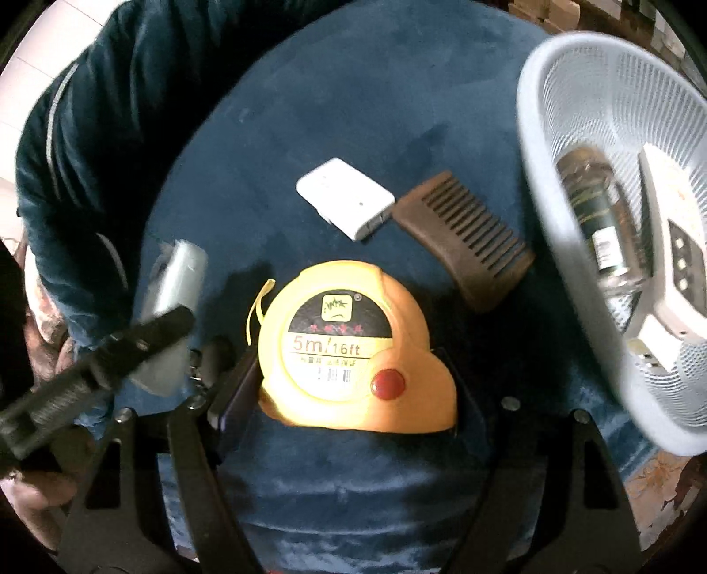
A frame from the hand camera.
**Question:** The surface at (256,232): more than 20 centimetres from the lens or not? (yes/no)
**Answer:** yes

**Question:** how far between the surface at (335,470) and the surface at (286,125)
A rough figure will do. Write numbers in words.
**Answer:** thirty-three centimetres

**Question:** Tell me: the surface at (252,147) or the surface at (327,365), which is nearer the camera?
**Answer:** the surface at (327,365)

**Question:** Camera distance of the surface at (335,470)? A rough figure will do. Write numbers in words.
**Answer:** fifteen centimetres

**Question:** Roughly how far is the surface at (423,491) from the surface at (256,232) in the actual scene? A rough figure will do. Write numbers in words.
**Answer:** twenty-five centimetres

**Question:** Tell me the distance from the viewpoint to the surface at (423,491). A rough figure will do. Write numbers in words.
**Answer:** thirteen centimetres

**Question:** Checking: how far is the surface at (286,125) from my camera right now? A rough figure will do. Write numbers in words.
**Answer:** twenty-six centimetres

